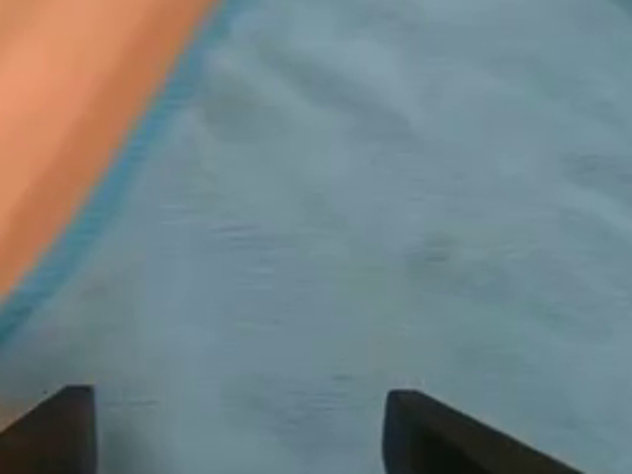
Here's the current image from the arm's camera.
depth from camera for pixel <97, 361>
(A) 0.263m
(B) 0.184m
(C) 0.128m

(C)

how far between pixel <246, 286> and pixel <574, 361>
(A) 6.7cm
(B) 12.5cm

(A)

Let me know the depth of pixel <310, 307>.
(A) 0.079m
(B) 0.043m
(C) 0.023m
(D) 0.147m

(D)

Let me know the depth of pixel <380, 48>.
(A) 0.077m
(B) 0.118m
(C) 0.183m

(C)

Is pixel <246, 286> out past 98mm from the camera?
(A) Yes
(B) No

(A)

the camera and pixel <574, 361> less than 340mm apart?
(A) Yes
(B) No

(A)

